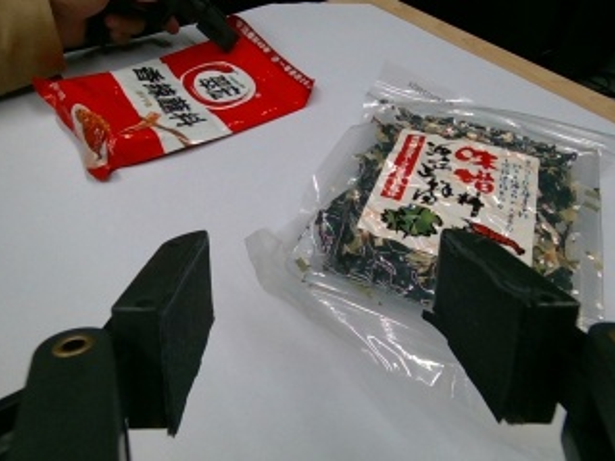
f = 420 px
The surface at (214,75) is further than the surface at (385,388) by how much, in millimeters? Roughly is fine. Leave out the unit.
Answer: 194
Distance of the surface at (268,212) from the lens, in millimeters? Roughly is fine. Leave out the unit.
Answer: 284
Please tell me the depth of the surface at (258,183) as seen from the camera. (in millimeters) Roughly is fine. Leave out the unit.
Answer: 304
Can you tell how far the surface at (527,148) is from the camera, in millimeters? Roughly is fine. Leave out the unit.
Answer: 312
